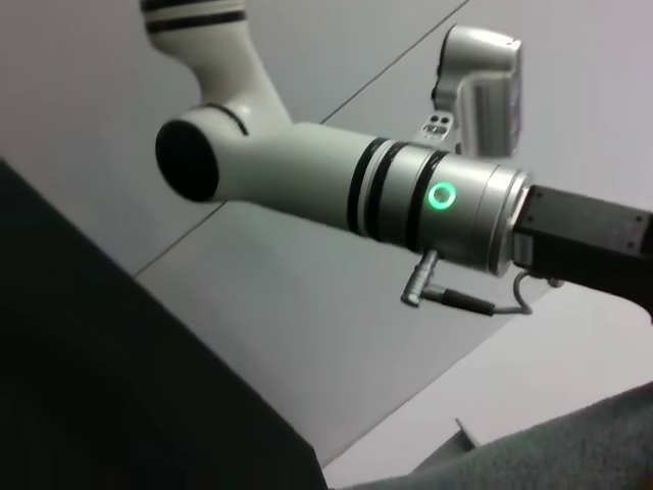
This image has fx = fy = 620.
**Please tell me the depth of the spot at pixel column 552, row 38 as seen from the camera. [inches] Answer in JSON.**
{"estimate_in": 29.2}

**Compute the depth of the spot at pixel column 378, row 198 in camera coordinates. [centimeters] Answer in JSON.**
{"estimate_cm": 27.0}

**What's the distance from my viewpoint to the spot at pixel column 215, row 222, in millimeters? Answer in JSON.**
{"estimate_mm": 701}

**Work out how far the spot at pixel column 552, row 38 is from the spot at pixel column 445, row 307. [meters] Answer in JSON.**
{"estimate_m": 0.356}

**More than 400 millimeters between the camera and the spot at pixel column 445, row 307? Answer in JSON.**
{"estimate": true}

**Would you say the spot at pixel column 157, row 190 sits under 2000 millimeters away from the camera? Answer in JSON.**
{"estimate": true}

